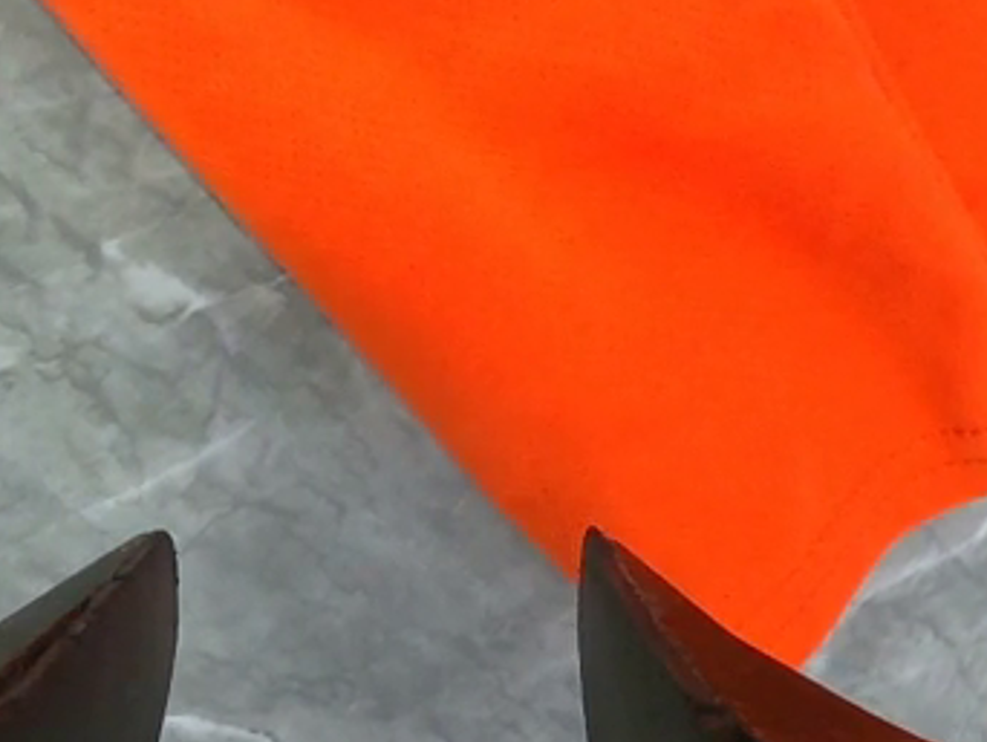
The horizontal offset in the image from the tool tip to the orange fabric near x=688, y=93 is 5 cm to the right.
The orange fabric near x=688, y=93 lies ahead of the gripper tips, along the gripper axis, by 6 cm.
